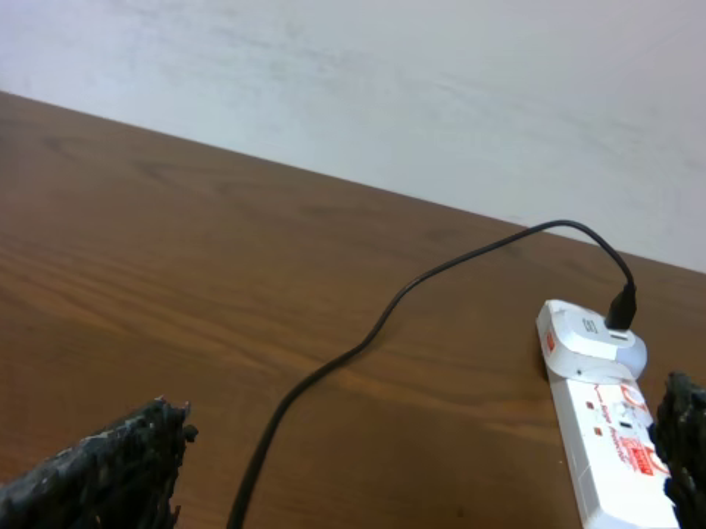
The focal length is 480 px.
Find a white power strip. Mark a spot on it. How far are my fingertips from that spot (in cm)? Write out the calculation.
Where the fingertips would meet: pixel (403, 437), depth: about 9.5 cm
White power strip: pixel (590, 353), depth: about 32.6 cm
Forward = object depth - fingertip depth = 32.6 - 9.5 = 23.1 cm
Right of the fingertips: about 12.8 cm
Down from the fingertips: about 2.8 cm
Distance = sqrt(forward^2 + right^2 + down^2) = sqrt(23.1^2 + 12.8^2 + 2.8^2) = 26.6 cm
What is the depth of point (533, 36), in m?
0.512
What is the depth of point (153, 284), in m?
0.362
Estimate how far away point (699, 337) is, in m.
0.484
